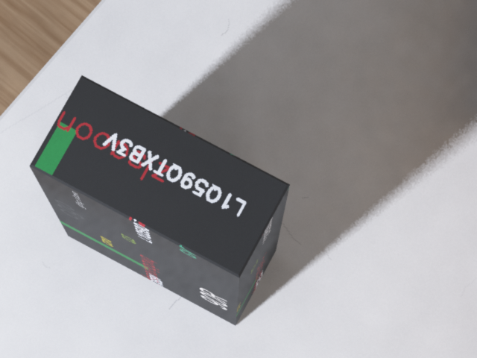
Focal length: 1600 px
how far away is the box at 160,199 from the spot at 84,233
approximately 0.114 m
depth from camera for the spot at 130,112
approximately 0.578 m
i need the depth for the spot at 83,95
approximately 0.579 m
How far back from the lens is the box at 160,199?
approximately 0.572 m
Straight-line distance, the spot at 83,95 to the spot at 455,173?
approximately 0.218 m
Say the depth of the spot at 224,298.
approximately 0.643 m
